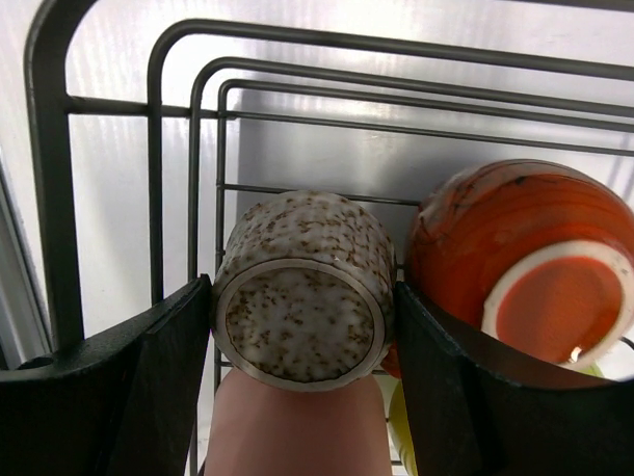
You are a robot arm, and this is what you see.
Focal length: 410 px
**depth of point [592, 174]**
Roughly 0.198 meters.

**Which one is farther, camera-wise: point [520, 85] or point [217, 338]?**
That's point [520, 85].

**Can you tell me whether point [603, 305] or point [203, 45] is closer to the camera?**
Point [603, 305] sits closer.

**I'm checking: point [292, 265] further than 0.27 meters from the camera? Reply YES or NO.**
NO

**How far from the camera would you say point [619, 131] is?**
0.190 meters or so.

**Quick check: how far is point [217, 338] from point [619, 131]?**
Straight line: 0.204 meters.

